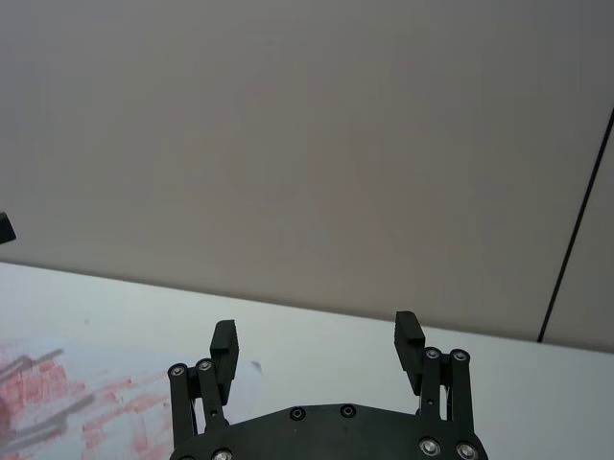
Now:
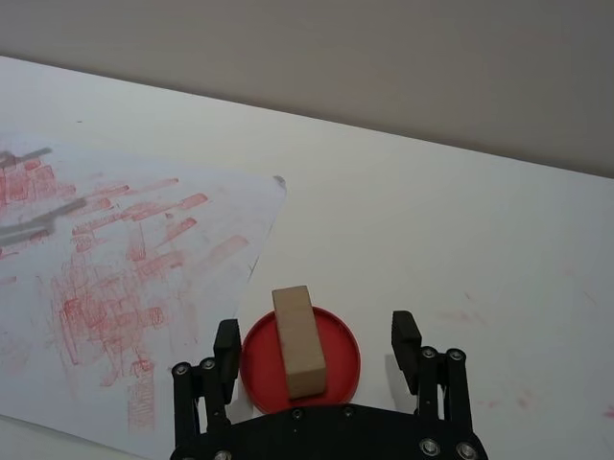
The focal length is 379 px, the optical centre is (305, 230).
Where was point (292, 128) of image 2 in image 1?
[263, 316]
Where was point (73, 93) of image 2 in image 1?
[81, 295]
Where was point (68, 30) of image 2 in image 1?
[83, 246]
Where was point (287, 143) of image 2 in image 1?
[260, 329]
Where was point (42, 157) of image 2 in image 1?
[55, 358]
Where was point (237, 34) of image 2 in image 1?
[219, 249]
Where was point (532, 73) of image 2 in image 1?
[433, 270]
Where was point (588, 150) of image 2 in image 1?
[488, 320]
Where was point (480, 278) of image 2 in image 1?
hidden
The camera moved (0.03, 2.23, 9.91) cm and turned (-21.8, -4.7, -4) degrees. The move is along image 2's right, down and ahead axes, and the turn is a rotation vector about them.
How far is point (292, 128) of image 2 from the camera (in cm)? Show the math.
In image 1: (263, 316)
Lens distortion: small
Without the rotation = (263, 316) rotated by (21.8, 4.7, 4) degrees = (294, 168)
Parallax in y = 168 − 128 = 40 px
Pixels from centre = 168 − 230 = -62 px
Depth = (focal length × move down − pixels from centre × move ahead) ÷ parallax = (379 × 2.23 − (-62) × 9.91) ÷ 40 = (845.17 − (-614.42)) ÷ 40 = 1459.59 ÷ 40 = 36.5 cm
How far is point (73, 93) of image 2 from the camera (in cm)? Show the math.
In image 1: (81, 295)
Lens distortion: small
Without the rotation = (81, 295) rotated by (21.8, 4.7, 4) degrees = (119, 135)
Parallax in x = 119 − 73 = 46 px
Pixels from centre = 119 − 305 = -186 px
Depth = (focal length × move right − pixels from centre × move ahead) ÷ parallax = (379 × 0.03 − (-186) × 9.91) ÷ 46 = (11.37 − (-1843.26)) ÷ 46 = 1854.63 ÷ 46 = 40.3 cm
